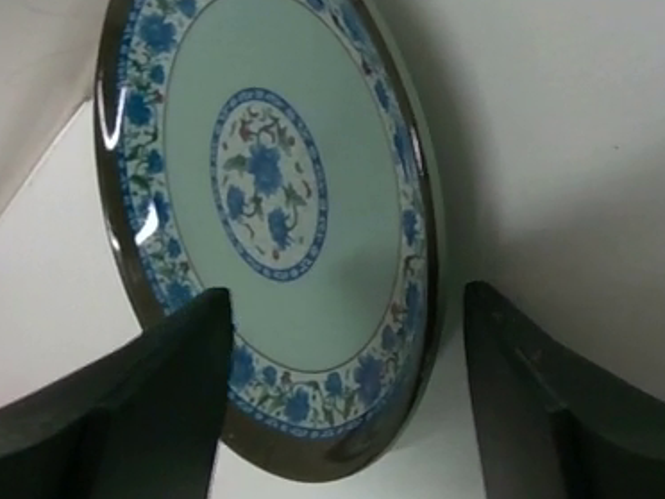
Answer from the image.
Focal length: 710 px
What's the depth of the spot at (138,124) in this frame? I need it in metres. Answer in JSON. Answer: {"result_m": 0.228}
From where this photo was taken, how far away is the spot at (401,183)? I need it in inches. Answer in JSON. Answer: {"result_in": 6.0}
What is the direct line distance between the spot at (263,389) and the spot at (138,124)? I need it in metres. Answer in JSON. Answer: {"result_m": 0.093}
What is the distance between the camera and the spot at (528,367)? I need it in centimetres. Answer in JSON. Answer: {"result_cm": 9.5}
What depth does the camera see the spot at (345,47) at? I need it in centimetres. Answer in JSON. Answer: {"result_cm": 15.5}
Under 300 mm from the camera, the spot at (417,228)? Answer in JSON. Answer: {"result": true}
